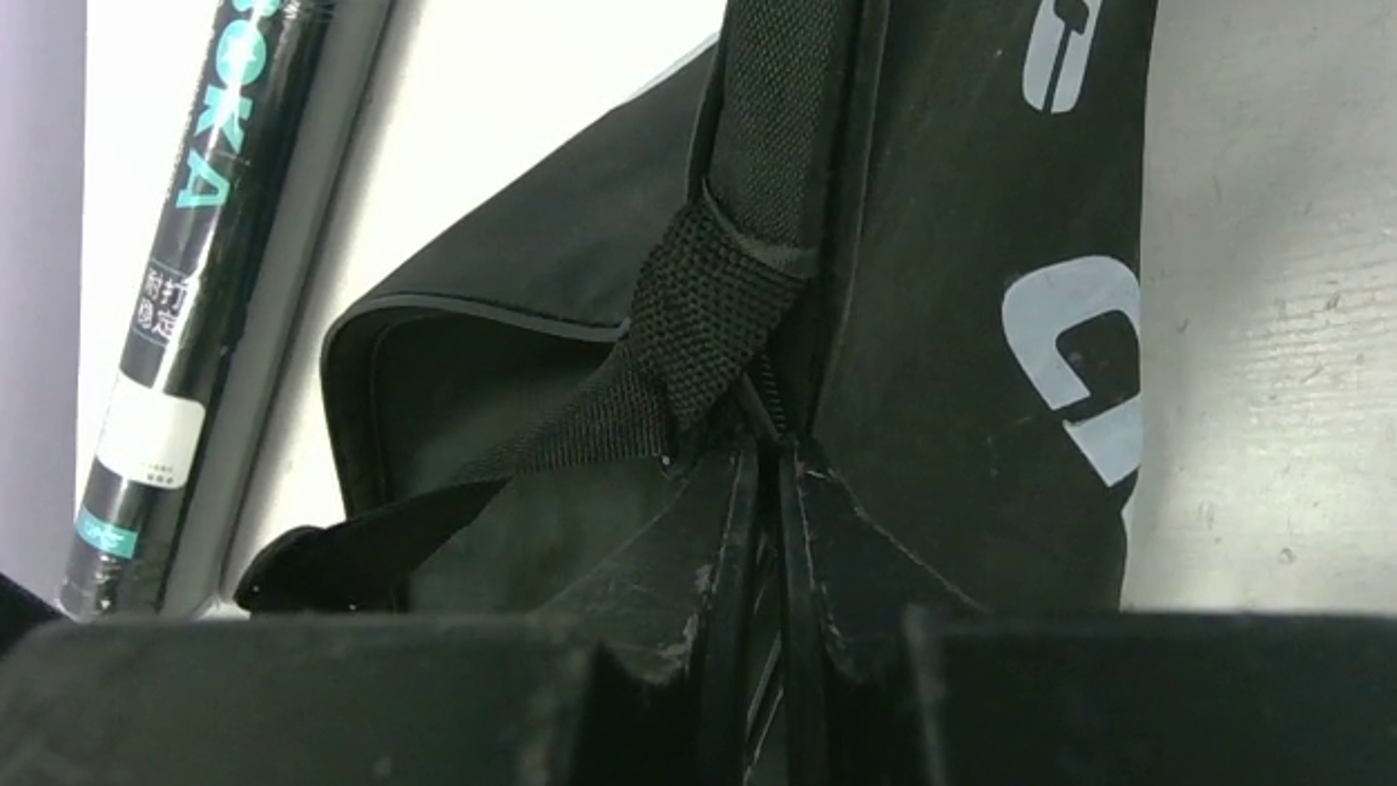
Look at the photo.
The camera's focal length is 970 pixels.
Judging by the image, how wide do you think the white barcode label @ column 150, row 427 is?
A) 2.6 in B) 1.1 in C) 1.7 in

C

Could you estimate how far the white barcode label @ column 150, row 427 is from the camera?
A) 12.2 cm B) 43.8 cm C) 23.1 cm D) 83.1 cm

B

